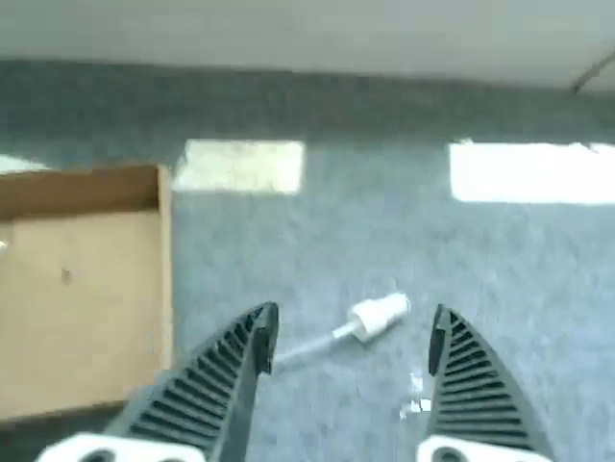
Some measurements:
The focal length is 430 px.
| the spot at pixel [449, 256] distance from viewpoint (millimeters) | 335 |
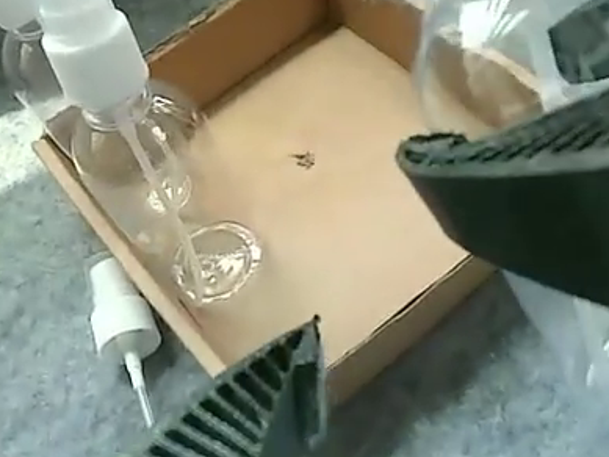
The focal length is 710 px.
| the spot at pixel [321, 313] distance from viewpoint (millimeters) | 265 |
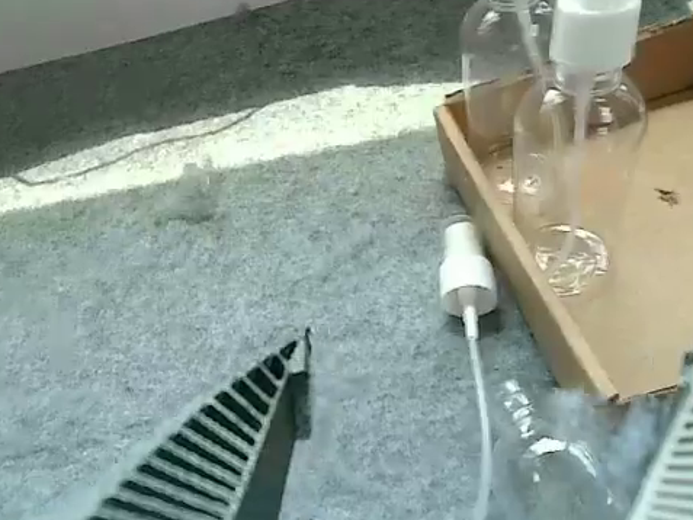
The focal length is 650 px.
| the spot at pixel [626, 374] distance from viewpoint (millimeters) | 250 |
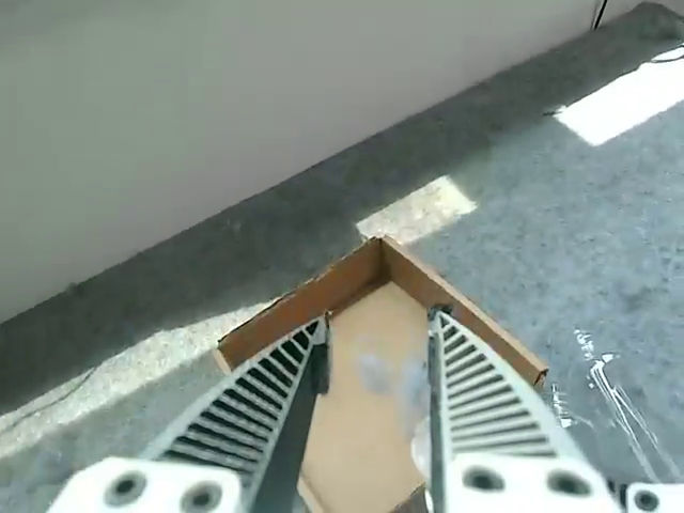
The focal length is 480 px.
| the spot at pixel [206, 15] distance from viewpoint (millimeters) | 371 |
